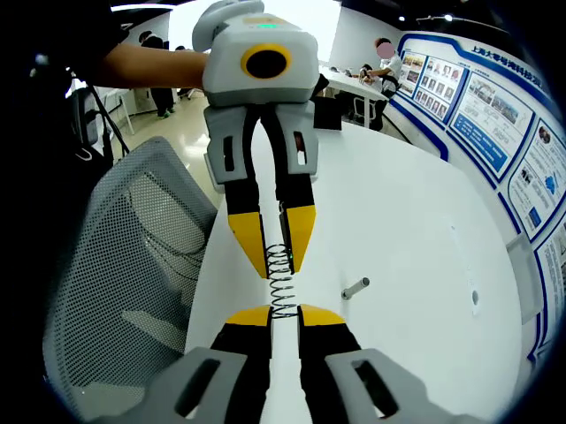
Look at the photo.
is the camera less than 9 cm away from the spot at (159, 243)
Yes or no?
no
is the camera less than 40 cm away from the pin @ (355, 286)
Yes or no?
yes
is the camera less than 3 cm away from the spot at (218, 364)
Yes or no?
no
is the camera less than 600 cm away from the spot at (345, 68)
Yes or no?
yes
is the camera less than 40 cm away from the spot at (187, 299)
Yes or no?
yes
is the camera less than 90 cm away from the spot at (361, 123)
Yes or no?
no
